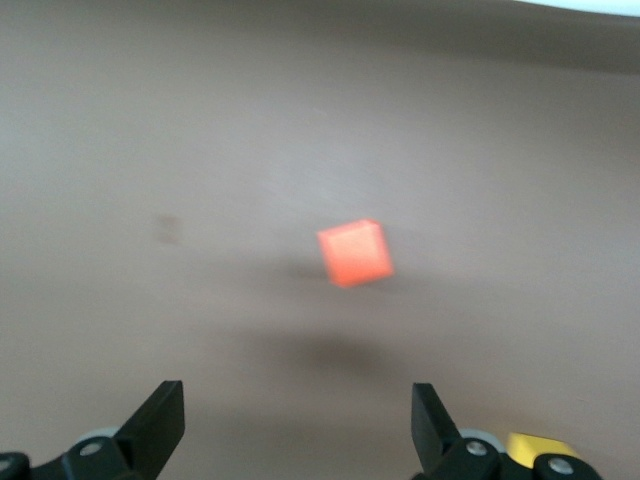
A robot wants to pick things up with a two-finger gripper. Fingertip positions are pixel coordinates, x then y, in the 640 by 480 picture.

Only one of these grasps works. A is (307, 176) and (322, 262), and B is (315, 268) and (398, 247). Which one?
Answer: B

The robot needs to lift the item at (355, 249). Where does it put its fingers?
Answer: [[319, 261], [389, 241]]

